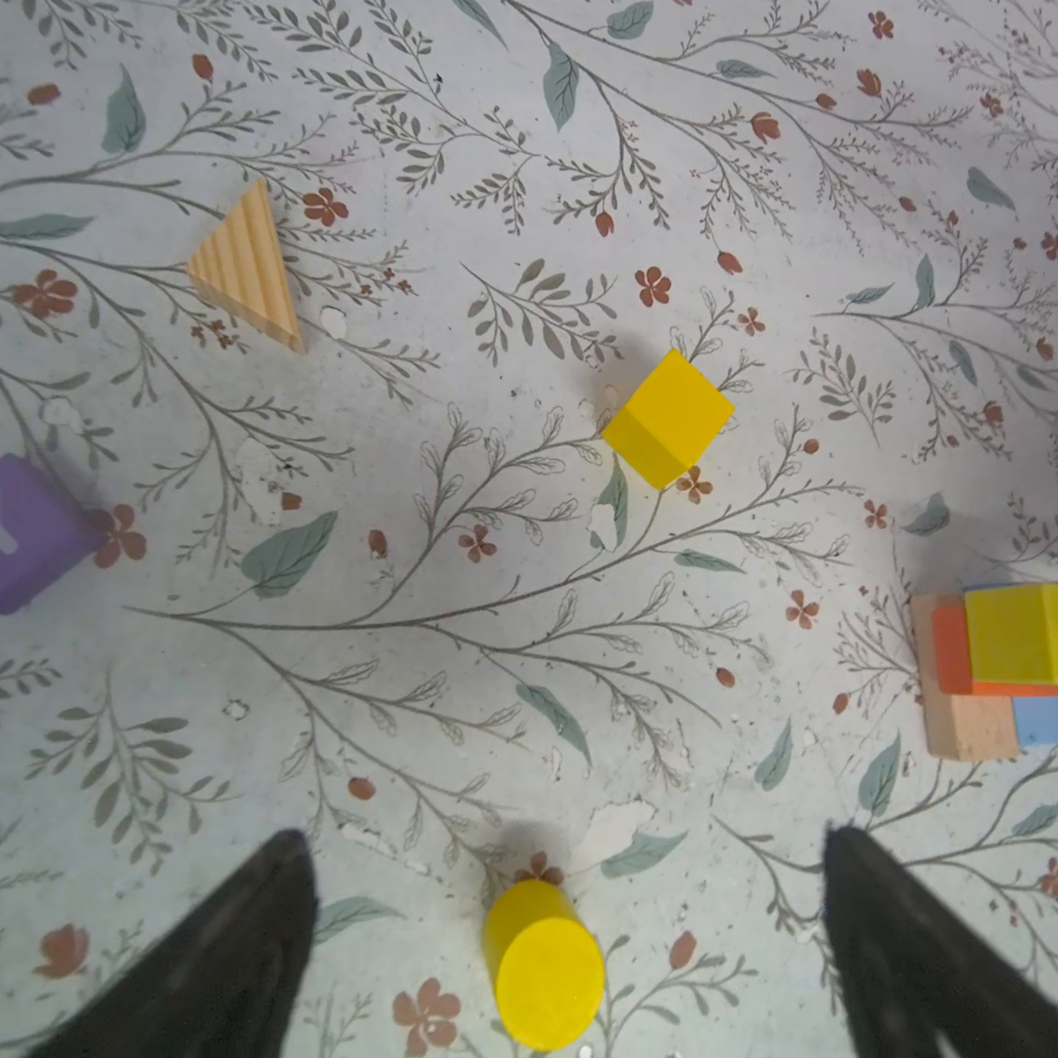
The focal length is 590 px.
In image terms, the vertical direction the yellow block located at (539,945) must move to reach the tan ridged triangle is up.
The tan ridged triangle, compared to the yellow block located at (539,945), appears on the left side in the image.
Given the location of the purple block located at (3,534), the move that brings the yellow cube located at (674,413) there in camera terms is 18.7 cm to the left, 3.8 cm down and 4.2 cm back.
